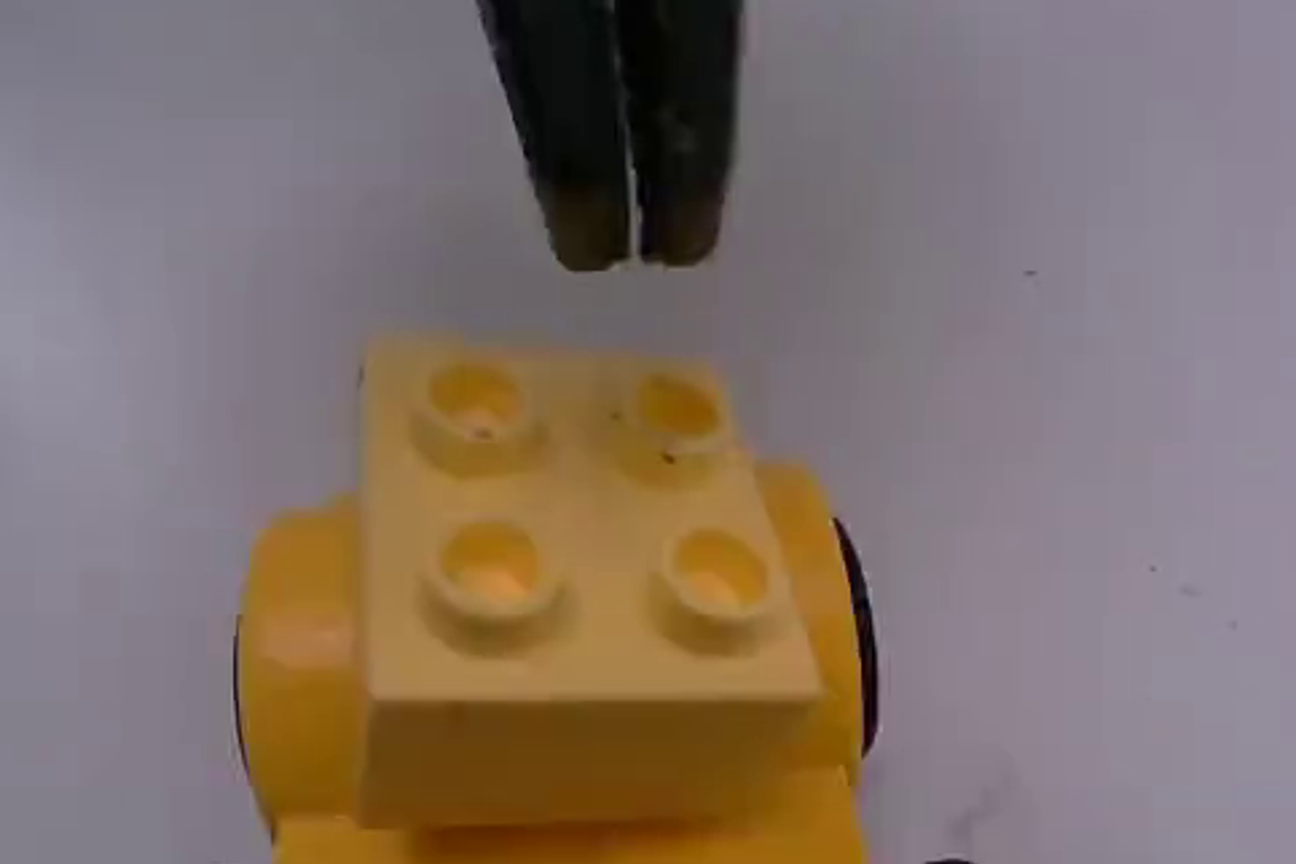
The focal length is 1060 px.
Q1. How far into the scene is the block at [583, 648], counting from the camera?
1: 37 mm
2: 9 mm
3: 75 mm
4: 18 mm
A1. 3

Q2. Can you estimate how wide the block at [583, 648] actually is?
1: 18 mm
2: 31 mm
A2. 2

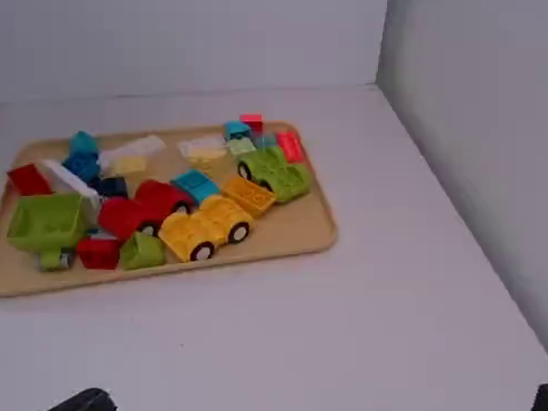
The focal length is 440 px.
Q3. How far into the scene is the blue block at [194, 183], counting from the camera?
1: 329 mm
2: 202 mm
3: 123 mm
4: 538 mm
A3. 4

Q4. Can you estimate how wide the green block at [142, 251] actually is?
1: 46 mm
2: 93 mm
3: 188 mm
A4. 1

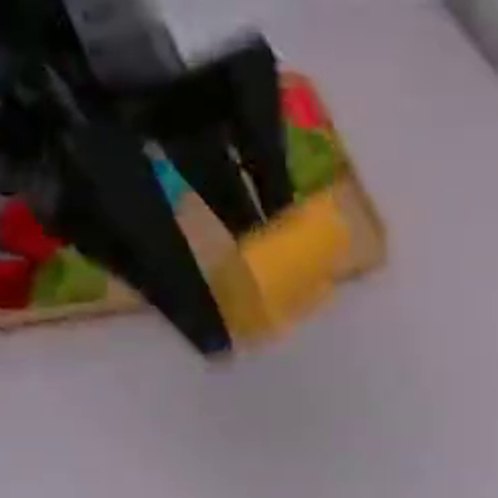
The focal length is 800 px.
Q5. How far into the scene is the yellow block at [280, 272], counting from the camera?
1: 210 mm
2: 121 mm
A5. 1

Q6. Can you estimate how wide the yellow block at [280, 272] actually is?
1: 27 mm
2: 40 mm
A6. 1

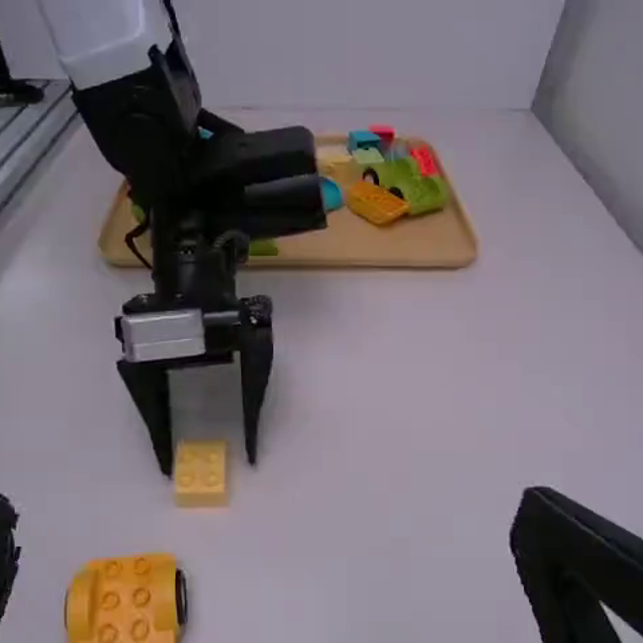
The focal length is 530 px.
Q7. How far into the scene is the block at [200, 462], counting from the camera?
1: 335 mm
2: 591 mm
A7. 1

